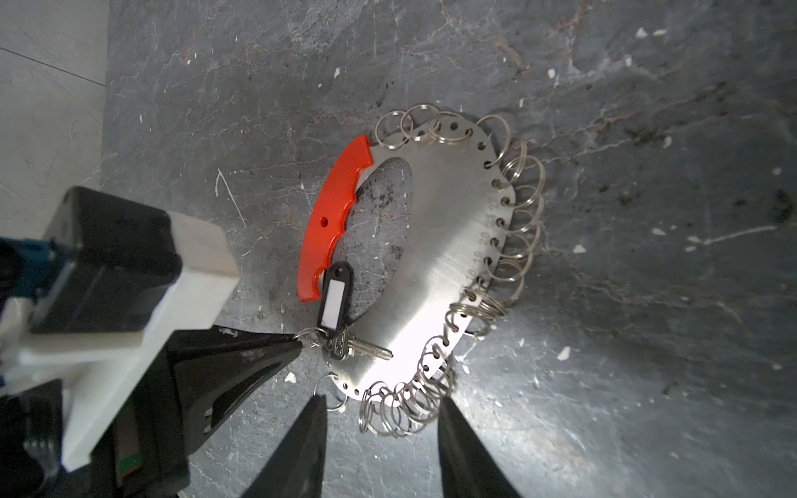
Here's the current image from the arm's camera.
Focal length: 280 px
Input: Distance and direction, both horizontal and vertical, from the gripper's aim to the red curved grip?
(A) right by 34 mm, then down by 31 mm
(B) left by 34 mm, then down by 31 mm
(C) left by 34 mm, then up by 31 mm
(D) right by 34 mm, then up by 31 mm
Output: (C) left by 34 mm, then up by 31 mm
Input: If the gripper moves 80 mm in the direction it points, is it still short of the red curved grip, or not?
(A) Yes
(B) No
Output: (A) Yes
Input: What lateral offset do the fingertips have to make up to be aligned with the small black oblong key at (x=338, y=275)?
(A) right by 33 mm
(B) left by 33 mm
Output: (B) left by 33 mm
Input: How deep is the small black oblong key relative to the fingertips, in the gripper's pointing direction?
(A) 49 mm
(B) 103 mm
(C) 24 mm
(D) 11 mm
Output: (B) 103 mm
